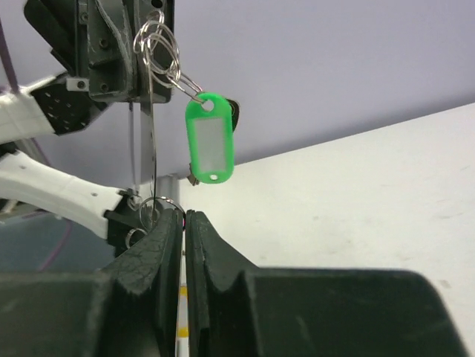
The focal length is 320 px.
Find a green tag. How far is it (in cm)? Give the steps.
Pixel: (208, 123)
Edge pixels: (188, 139), (232, 136)
Span in pixels = sqrt((232 - 188)^2 + (139 - 136)^2) = 44 px
Actual span ≈ 2.1 cm
Depth = focal length * actual span / span in pixels = 320 * 2.1 / 44 = 15.3 cm
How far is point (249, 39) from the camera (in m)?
0.62
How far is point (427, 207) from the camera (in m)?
0.50
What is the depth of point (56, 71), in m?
0.62
